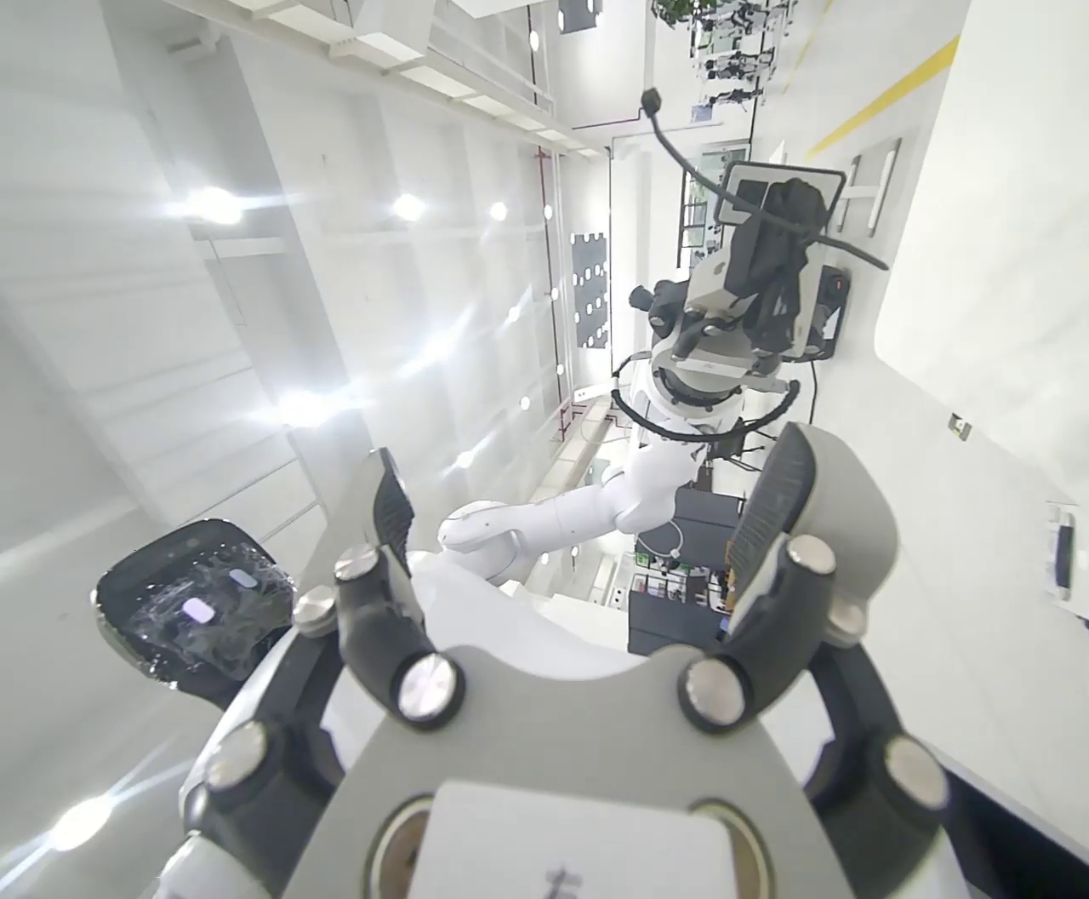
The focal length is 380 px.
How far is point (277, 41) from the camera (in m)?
3.011
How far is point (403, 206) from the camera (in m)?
4.557
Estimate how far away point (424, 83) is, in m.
4.542
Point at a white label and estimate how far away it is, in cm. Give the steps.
Pixel: (489, 841)
Endpoints: (424, 839), (728, 839)
Size in pixels = 728 - 424 = 304 px
Actual size: about 4.0 cm
Depth = focal length * actual size / size in pixels = 380 * 4.0 / 304 = 5.0 cm
